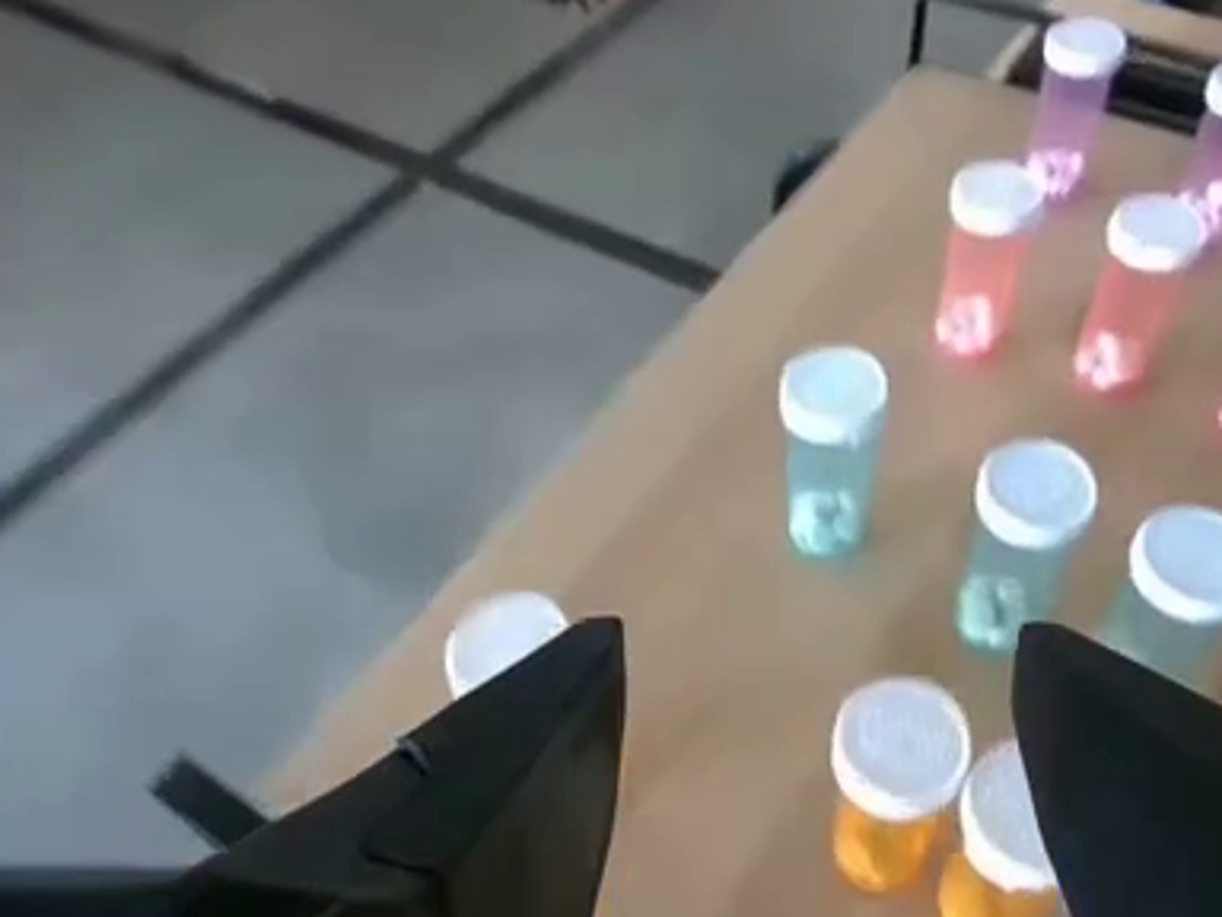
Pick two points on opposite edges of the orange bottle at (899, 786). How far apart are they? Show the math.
Real span: about 2.3 cm
Opposite edges: (838, 786), (959, 786)
Span in pixels = 959 - 838 = 121 px
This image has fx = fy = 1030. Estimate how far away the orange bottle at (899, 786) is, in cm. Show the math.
Depth = focal length * real span / span in pixels = 1030 * 2.3 / 121 = 19.6 cm
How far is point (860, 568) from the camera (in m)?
0.294
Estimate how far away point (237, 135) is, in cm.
216.1
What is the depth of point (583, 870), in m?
0.088
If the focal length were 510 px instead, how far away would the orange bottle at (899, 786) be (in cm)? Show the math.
Depth = focal length * real span / span in pixels = 510 * 2.3 / 121 = 9.7 cm
